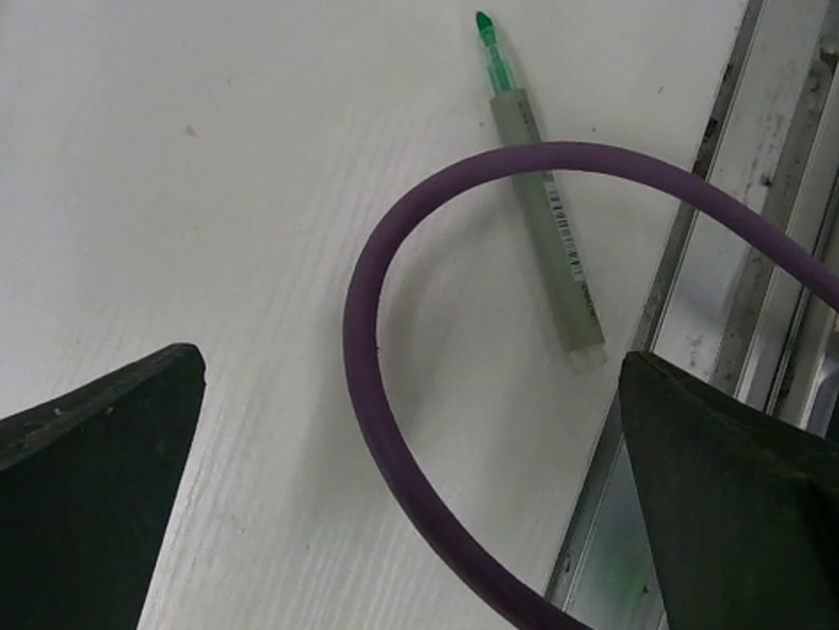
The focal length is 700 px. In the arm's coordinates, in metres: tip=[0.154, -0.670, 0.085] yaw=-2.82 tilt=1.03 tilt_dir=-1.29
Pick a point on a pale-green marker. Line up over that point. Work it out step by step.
Pale-green marker: pixel (540, 199)
Going straight down, the gripper lands at: (403, 366)
Gap right in the image ≈ 0.038 m
Gap up in the image ≈ 0.046 m
Image right, in the arm's axes = (cos(yaw), sin(yaw)) = (cos(-2.82), sin(-2.82)) = (-0.949, -0.316)
Image up, in the arm's axes = (-sin(yaw), cos(yaw)) = (0.316, -0.949)
Move = gap right × image right + gap up × image up = 0.038 × (-0.949, -0.316) + 0.046 × (0.316, -0.949) = (-0.022, -0.056) m
Target = tip + move = (0.154, -0.670) + (-0.022, -0.056) = (0.132, -0.726) m
Distance to move = √((-0.022)² + (-0.056)²) = 0.060 m
Lined up before moving (within 0.02 m)? 0.060 ≥ 0.02, so no
